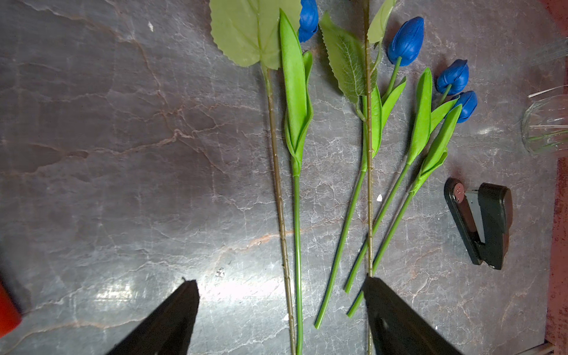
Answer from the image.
As the crow flies, the stem located at <361, 173> to the blue tulip located at <405, 46> is 139 mm.
Edge to edge, the blue tulip located at <405, 46> spans 31 mm.
